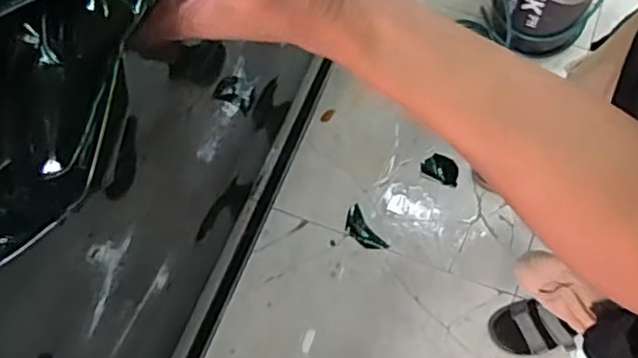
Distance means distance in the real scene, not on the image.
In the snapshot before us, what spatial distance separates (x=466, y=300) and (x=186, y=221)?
584 mm

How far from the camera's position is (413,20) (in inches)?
10.69

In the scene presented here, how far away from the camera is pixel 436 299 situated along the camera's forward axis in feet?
4.194

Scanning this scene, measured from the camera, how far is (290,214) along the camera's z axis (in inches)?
54.09

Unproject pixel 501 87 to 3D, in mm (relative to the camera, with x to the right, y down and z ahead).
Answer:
(84, -42, 274)

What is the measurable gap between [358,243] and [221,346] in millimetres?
346

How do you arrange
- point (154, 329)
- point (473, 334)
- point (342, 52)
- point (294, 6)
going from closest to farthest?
point (294, 6)
point (342, 52)
point (154, 329)
point (473, 334)

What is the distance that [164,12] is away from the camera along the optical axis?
0.254 meters

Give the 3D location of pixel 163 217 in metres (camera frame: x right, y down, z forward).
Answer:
(-0.245, 0.060, 1.051)

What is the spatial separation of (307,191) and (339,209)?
0.080 meters

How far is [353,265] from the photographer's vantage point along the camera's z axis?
133.2 centimetres

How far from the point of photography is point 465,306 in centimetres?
125.9

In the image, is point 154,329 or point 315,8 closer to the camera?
point 315,8

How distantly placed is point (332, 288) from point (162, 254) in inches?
16.41

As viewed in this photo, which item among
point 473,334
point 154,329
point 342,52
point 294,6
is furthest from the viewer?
point 473,334

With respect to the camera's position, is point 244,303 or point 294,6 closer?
point 294,6

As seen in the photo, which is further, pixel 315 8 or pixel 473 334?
pixel 473 334

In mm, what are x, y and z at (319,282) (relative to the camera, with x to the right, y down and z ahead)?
(7, 217, 1341)

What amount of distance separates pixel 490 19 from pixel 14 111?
1.229m

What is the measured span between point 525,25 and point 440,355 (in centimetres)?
71.7

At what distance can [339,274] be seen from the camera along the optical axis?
1.333 meters

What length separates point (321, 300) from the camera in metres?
1.332

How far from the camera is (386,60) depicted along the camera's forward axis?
10.73 inches
